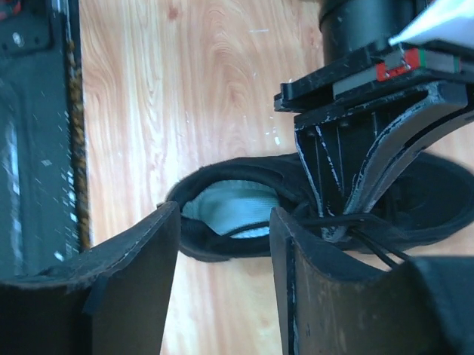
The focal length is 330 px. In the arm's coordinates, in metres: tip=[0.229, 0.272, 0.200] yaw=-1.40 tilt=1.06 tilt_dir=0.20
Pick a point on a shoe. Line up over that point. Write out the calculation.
Shoe: pixel (227, 196)
Where the gripper would land: (239, 221)
Error right in the picture ≈ -0.010 m
Error up in the picture ≈ 0.021 m
Picture right, in the arm's axes = (cos(yaw), sin(yaw)) = (cos(-1.40), sin(-1.40)) = (0.170, -0.985)
Picture up, in the arm's axes = (-sin(yaw), cos(yaw)) = (0.985, 0.170)
Move = error right · picture right + error up · picture up = -0.010 · (0.170, -0.985) + 0.021 · (0.985, 0.170) = (0.019, 0.013) m
Target = tip + move = (0.229, 0.272) + (0.019, 0.013) = (0.248, 0.285) m
Distance to move = √(0.019² + 0.013²) = 0.023 m
Lined up before moving (within 0.02 m)? 0.023 ≥ 0.02, so no
